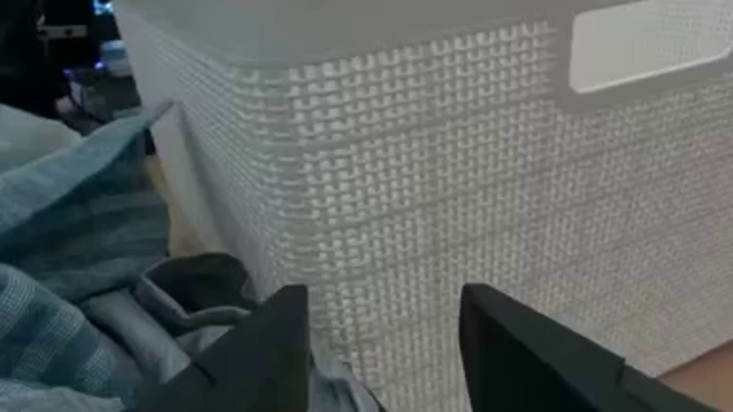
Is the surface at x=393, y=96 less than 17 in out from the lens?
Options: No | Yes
Yes
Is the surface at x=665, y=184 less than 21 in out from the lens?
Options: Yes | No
Yes
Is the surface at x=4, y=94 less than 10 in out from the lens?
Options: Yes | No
No
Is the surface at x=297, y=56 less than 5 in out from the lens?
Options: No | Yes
No
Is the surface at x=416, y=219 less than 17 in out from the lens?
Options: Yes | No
Yes
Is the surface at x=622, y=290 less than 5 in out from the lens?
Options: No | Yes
No
